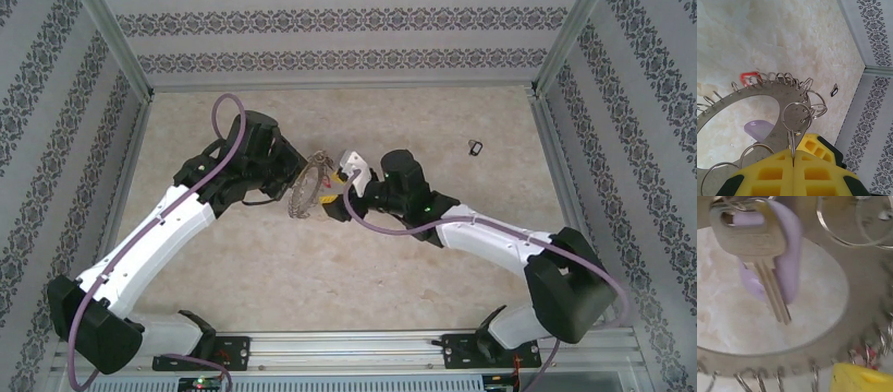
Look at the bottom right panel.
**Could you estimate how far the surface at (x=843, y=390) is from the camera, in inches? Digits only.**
3.6

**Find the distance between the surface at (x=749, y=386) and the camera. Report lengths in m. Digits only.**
0.286

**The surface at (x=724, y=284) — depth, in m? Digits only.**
0.354

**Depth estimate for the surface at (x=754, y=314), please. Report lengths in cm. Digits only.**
33.3

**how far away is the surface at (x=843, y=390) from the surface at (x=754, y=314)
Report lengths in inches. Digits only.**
9.8

